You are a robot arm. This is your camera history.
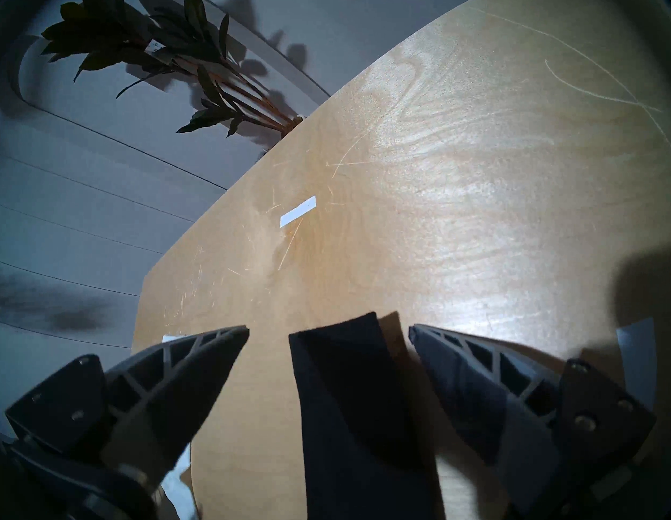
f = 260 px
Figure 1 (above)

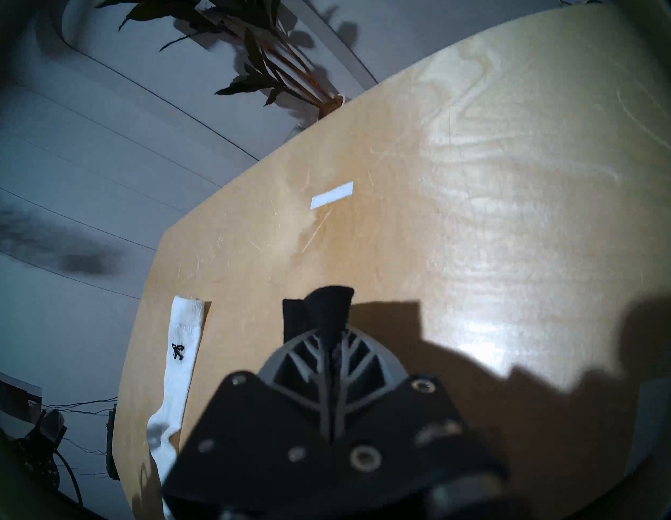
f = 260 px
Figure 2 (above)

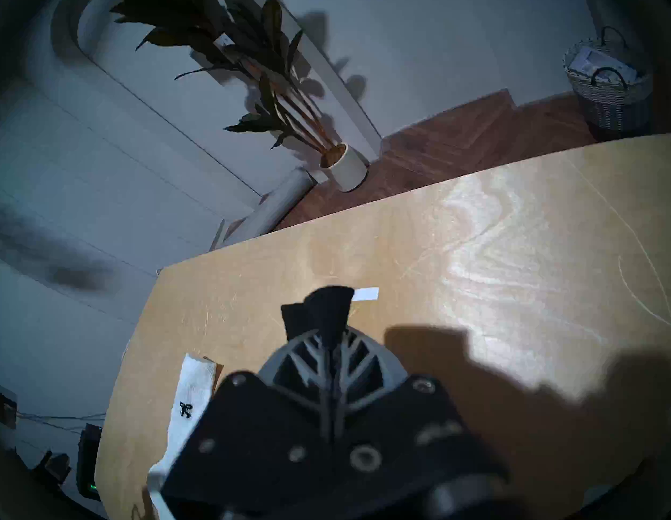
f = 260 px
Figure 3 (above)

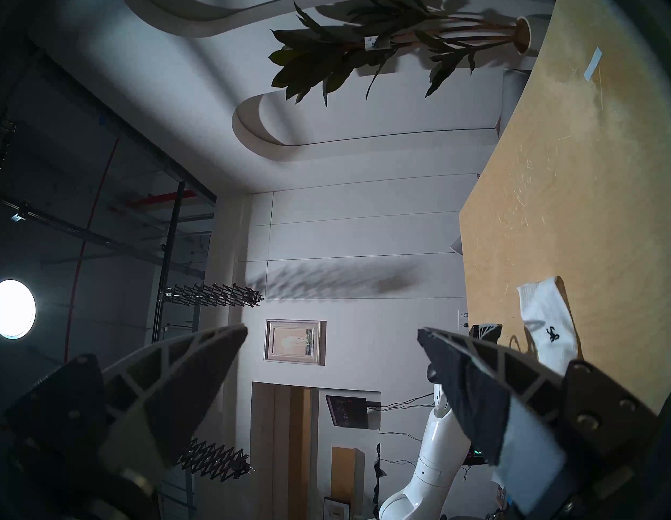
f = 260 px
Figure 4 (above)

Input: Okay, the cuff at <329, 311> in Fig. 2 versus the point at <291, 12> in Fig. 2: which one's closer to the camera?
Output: It looks like the cuff at <329, 311> in Fig. 2 is nearer.
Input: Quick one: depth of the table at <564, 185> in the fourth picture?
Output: Somewhere near 28.2 cm.
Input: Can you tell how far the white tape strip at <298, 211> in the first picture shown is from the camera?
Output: I'd say 20.8 cm.
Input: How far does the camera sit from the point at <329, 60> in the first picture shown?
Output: About 133.9 cm.
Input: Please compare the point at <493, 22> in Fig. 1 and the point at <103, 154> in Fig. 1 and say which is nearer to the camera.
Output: Should be the point at <493, 22> in Fig. 1.
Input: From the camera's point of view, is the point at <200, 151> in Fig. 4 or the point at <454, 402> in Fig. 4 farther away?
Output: The point at <200, 151> in Fig. 4 is further.
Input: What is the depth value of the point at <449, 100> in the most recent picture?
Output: Somewhere near 180.3 cm.
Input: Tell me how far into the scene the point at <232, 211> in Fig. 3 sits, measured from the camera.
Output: That's 241.7 cm.
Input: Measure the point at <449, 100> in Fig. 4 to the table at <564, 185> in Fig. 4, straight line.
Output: Looks like 196.4 cm.
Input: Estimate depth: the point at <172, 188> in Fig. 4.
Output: 362.2 cm, roughly.
